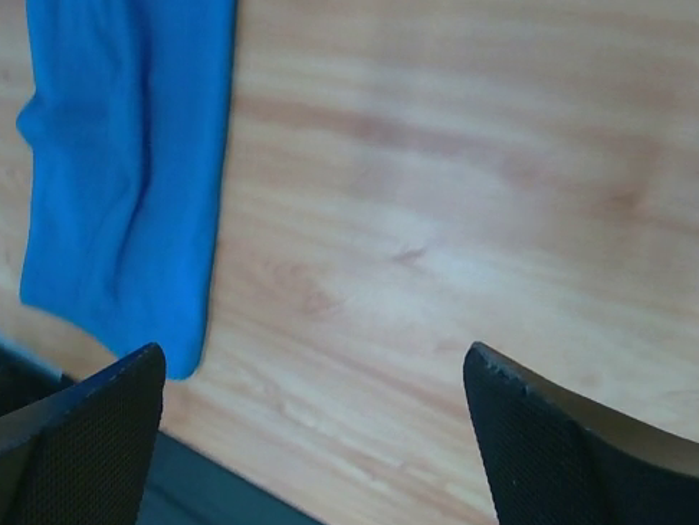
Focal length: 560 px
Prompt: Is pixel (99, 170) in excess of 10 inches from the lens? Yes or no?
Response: Yes.

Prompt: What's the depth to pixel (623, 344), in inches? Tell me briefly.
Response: Roughly 10.5 inches.

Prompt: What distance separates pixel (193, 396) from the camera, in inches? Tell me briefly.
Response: Roughly 16.4 inches.

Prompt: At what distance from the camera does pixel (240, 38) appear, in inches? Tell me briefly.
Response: I'd say 13.0 inches.

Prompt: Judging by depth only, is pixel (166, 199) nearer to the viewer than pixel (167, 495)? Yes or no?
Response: Yes.

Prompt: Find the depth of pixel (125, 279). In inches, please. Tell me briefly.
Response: 16.3 inches or so.

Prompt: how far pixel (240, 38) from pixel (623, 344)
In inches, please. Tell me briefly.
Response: ~10.5 inches

